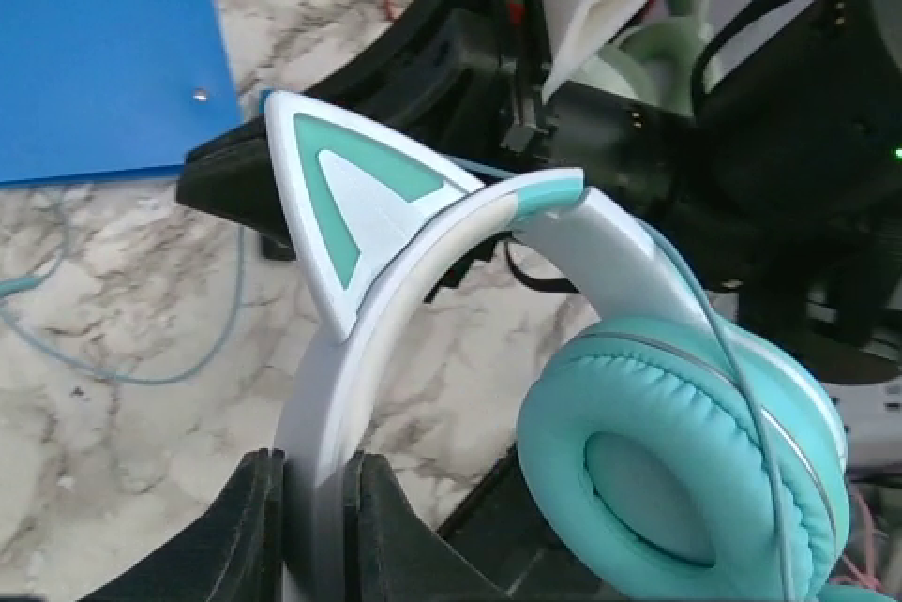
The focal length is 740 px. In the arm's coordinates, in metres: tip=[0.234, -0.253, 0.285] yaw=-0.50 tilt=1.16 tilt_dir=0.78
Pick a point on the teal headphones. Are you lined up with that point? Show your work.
Teal headphones: pixel (683, 451)
Where the gripper would land if lowered straight down: (50, 502)
Gap right in the picture ≈ 0.080 m
Gap up in the picture ≈ 0.005 m
Picture right, in the arm's axes = (cos(yaw), sin(yaw)) = (cos(-0.50), sin(-0.50)) = (0.878, -0.479)
Picture up, in the arm's axes = (-sin(yaw), cos(yaw)) = (0.479, 0.878)
Move = gap right × picture right + gap up × picture up = 0.080 × (0.878, -0.479) + 0.005 × (0.479, 0.878) = (0.073, -0.034) m
Target = tip + move = (0.234, -0.253) + (0.073, -0.034) = (0.307, -0.287) m
Length of the move = √(0.073² + (-0.034)²) = 0.081 m
Lined up (within 0.02 m)? 0.081 ≥ 0.02, so no
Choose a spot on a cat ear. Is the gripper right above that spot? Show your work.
Cat ear: pixel (362, 188)
Where the gripper would land if lowered straight down: (50, 502)
Gap right in the picture ≈ 0.002 m
Gap up in the picture ≈ 0.056 m
Picture right, in the arm's axes = (cos(yaw), sin(yaw)) = (cos(-0.50), sin(-0.50)) = (0.878, -0.479)
Picture up, in the arm's axes = (-sin(yaw), cos(yaw)) = (0.479, 0.878)
Move = gap right × picture right + gap up × picture up = 0.002 × (0.878, -0.479) + 0.056 × (0.479, 0.878) = (0.029, 0.048) m
Target = tip + move = (0.234, -0.253) + (0.029, 0.048) = (0.263, -0.205) m
Length of the move = √(0.029² + 0.048²) = 0.056 m
Lined up (within 0.02 m)? 0.056 ≥ 0.02, so no
